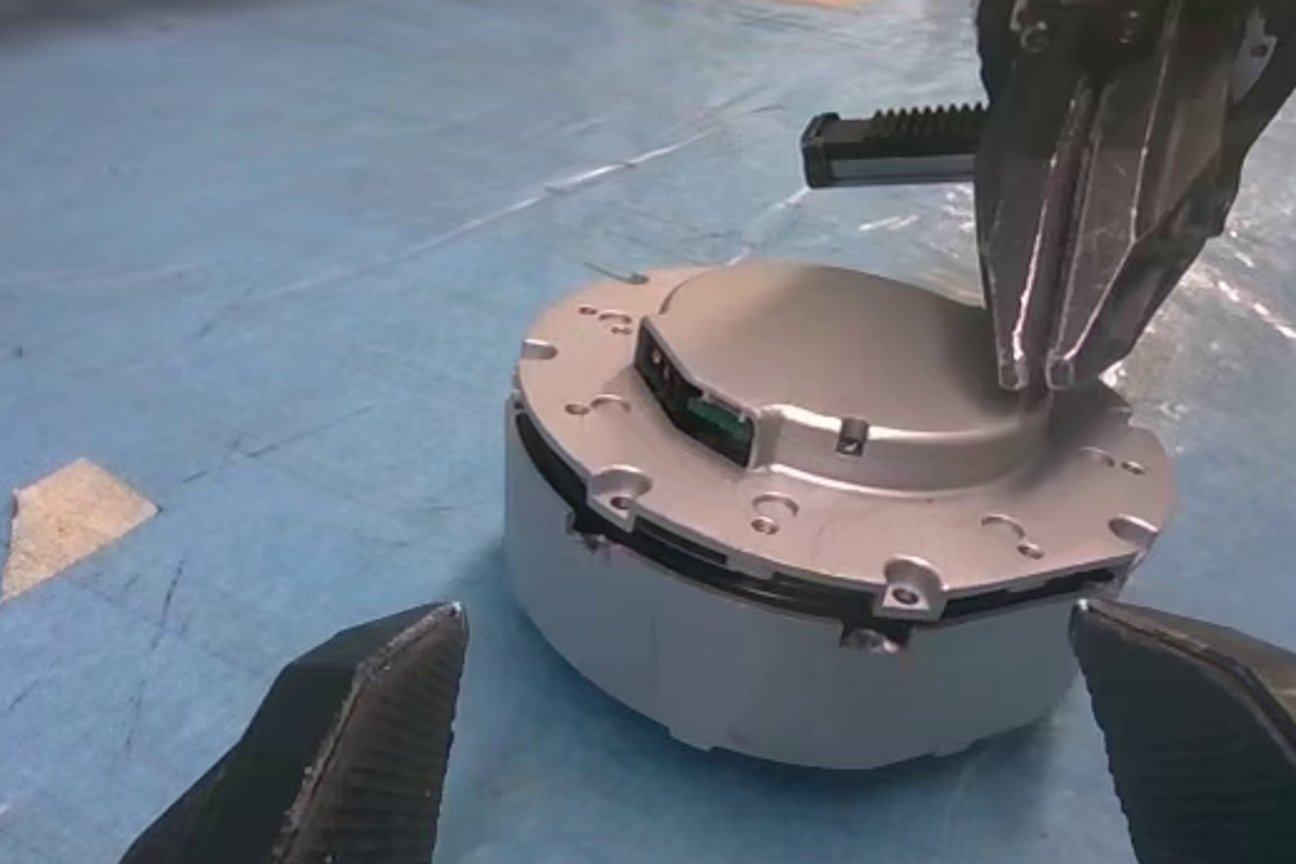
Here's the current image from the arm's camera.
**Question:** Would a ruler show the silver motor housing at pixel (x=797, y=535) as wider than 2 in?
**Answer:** yes

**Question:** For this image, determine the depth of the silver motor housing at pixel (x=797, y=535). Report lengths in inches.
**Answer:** Estimated at 4.6 in.

